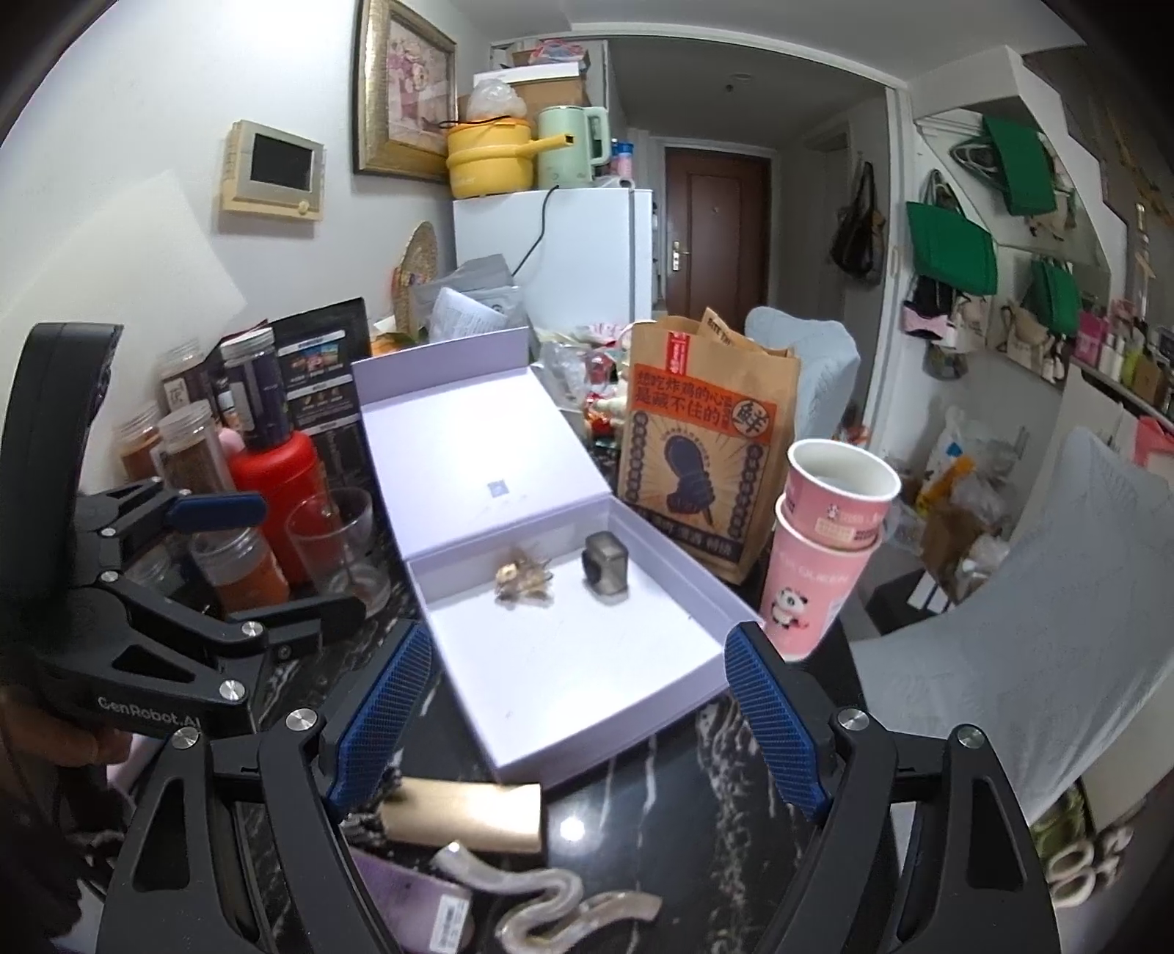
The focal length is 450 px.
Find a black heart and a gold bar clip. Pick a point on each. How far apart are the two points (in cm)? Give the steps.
Black heart: pixel (604, 564), depth ~ 40.9 cm
Gold bar clip: pixel (461, 806), depth ~ 21.8 cm
Offset in the image plane ~ 15.6 cm
Depth offset = 40.9 - 21.8 = 19.1 cm
Straight-line distance = sqrt(offset in the image plane**2 + depth offset**2) = sqrt(15.6**2 + 19.1**2) = 24.7 cm
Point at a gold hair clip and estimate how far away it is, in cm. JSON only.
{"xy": [523, 576], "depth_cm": 41.5}
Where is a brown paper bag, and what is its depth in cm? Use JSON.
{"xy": [696, 455], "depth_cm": 40.3}
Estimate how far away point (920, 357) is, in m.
1.494
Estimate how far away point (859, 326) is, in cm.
182.2
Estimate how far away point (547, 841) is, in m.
0.230
